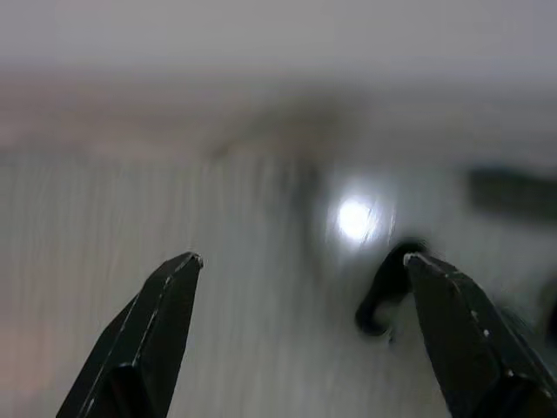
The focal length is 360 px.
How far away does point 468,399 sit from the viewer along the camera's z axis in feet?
0.25

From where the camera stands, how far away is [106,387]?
0.212ft

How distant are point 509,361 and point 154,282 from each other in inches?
3.04

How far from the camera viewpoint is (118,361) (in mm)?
67

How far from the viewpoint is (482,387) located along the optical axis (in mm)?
71

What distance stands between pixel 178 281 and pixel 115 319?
2.0 centimetres

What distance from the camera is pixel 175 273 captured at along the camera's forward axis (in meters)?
0.09

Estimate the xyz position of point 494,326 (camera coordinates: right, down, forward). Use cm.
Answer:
(4.5, 2.5, 7.4)

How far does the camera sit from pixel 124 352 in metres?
0.07

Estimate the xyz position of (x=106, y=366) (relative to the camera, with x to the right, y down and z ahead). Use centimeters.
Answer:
(-3.3, 3.0, 6.7)

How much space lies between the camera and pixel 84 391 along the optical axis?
62 mm

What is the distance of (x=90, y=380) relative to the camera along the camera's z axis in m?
0.06

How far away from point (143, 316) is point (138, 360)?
11mm

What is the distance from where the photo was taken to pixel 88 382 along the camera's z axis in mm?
64

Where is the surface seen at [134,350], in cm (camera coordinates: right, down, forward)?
(-2.9, 2.8, 6.9)
